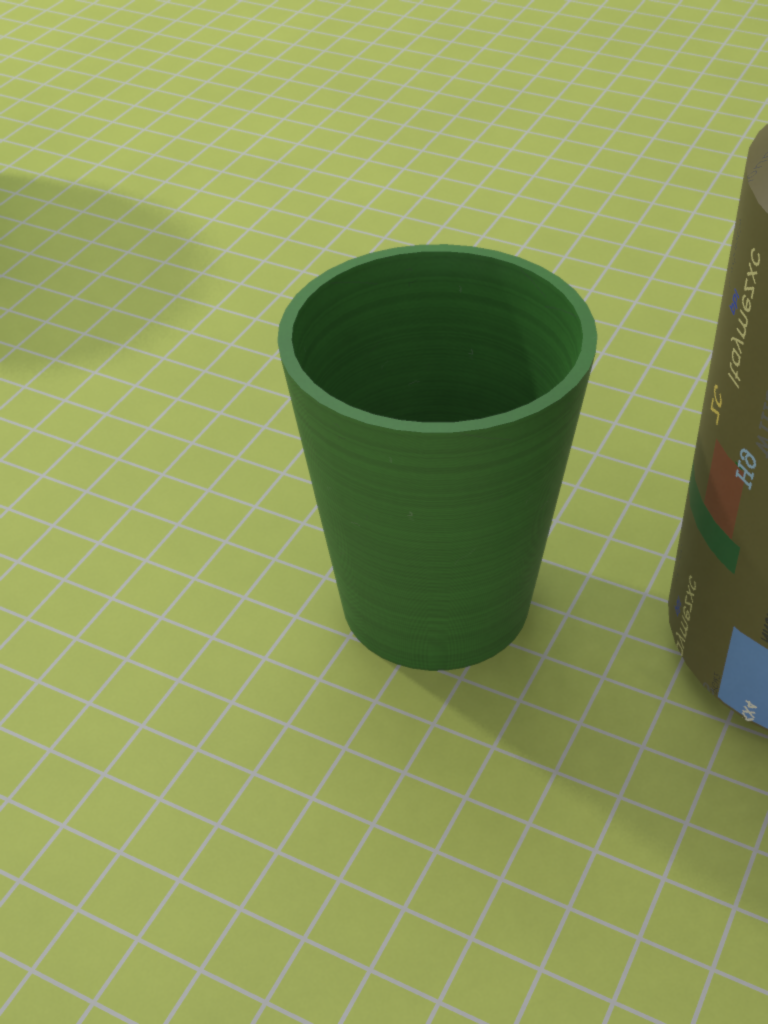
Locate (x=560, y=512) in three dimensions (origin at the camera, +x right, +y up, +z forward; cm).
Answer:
(4.8, 0.0, 36.3)

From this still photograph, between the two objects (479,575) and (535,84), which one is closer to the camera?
(479,575)

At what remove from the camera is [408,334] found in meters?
0.32

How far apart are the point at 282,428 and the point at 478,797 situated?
138mm

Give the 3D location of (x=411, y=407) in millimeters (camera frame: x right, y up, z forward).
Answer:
(7, 26, 330)

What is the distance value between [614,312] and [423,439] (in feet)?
0.62

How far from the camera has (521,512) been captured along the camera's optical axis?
287 mm

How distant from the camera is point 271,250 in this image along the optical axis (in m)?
0.46

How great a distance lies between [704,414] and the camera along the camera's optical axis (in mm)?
284

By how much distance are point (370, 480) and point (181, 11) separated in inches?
16.06

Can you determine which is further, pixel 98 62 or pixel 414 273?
pixel 98 62

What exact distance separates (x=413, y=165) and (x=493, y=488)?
25.8 cm

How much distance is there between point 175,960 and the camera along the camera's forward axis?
0.887 feet

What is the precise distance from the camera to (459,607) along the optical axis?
11.98 inches

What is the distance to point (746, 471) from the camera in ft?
0.87

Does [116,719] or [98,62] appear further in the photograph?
[98,62]

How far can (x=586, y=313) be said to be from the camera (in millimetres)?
287
